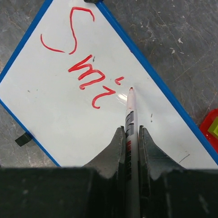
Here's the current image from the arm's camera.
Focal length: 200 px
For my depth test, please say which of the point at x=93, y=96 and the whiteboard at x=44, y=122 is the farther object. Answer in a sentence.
Between the whiteboard at x=44, y=122 and the point at x=93, y=96, the one that lies farther from the camera is the whiteboard at x=44, y=122.
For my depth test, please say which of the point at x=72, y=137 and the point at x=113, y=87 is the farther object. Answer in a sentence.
Between the point at x=113, y=87 and the point at x=72, y=137, the one that lies farther from the camera is the point at x=72, y=137.
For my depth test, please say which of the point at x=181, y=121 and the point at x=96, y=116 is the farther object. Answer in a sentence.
Between the point at x=96, y=116 and the point at x=181, y=121, the one that lies farther from the camera is the point at x=96, y=116.
